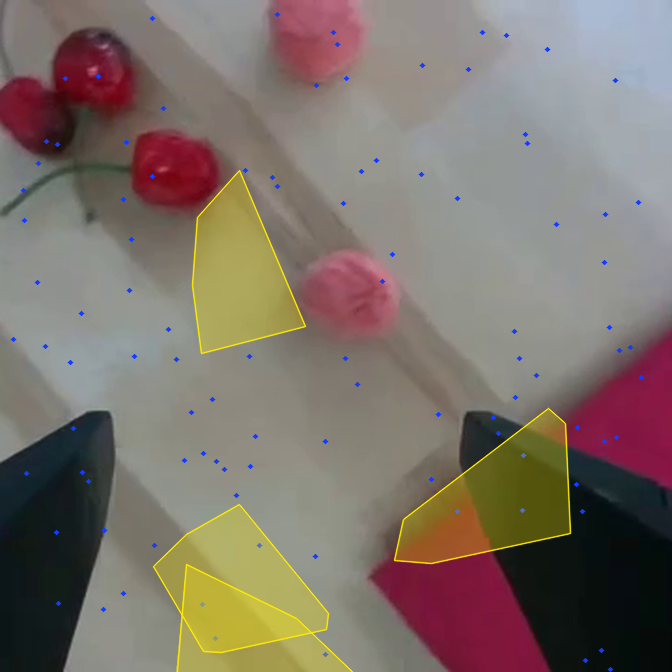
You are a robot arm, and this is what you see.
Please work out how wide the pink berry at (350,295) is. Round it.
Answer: about 1 in
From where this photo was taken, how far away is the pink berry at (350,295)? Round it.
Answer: about 7 in
